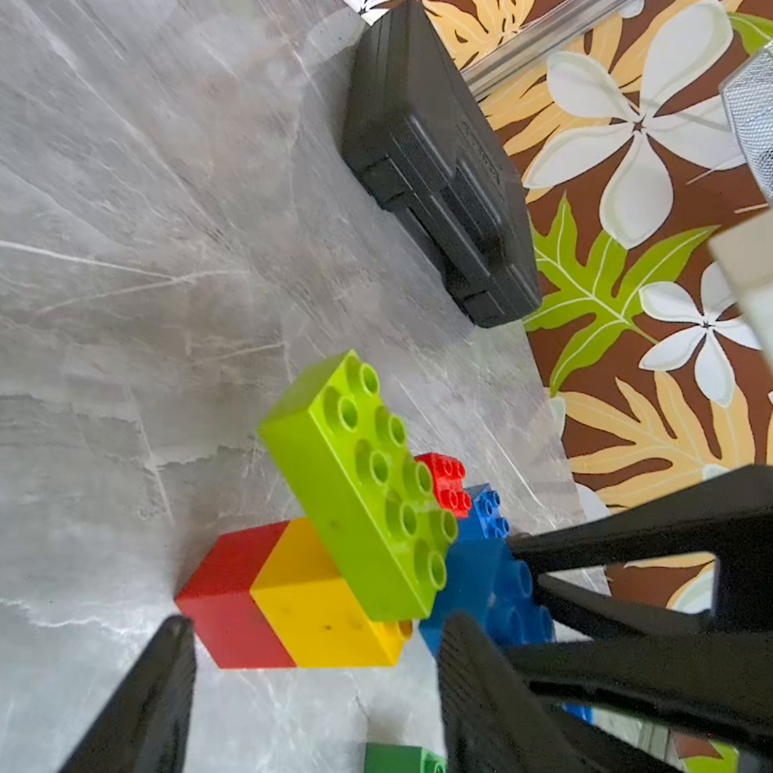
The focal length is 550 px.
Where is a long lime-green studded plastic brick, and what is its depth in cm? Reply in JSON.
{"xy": [333, 435], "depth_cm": 13.8}
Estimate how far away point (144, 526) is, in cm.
19.5
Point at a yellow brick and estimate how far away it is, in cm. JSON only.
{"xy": [306, 601], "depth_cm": 16.4}
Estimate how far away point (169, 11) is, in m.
0.30
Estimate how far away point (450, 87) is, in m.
0.48
